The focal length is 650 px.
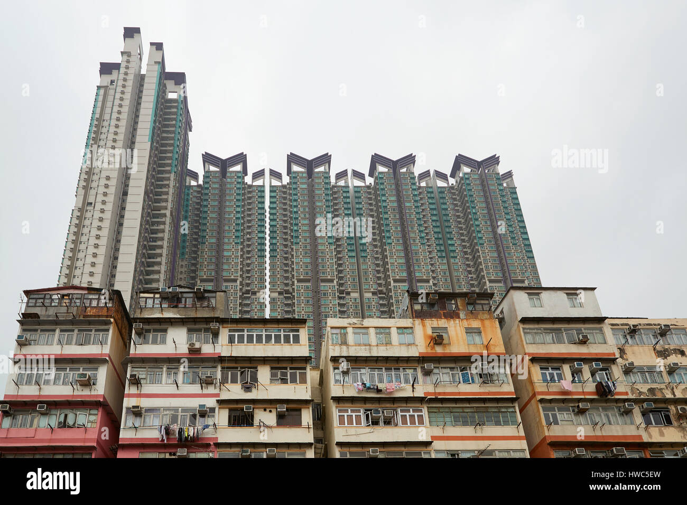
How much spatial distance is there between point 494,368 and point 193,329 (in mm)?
17538

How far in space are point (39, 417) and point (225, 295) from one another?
12.4m

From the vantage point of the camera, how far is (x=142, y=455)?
109ft

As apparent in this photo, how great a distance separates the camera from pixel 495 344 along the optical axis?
38219mm

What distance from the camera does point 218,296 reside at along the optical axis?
3997cm

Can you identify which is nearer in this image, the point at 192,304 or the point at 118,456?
the point at 118,456

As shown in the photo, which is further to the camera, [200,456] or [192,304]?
[192,304]

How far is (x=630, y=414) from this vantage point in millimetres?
36125

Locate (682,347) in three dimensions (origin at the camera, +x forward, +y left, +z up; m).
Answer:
(39.41, -20.48, -5.76)

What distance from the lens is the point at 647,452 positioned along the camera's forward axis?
34844 mm

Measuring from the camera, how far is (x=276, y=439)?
34.2 m

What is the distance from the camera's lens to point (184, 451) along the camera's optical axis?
32844mm

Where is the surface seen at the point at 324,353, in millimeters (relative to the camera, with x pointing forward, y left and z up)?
(40406, 1162, -6270)

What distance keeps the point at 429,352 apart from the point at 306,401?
766 cm

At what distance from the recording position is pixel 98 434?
33.1 metres

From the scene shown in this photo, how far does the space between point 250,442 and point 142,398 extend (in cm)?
634

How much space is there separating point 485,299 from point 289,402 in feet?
46.1

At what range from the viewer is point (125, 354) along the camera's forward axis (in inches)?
1522

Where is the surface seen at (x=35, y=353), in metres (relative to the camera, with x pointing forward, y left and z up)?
(35.31, 16.70, -5.45)

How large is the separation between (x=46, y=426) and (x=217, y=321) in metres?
10.4
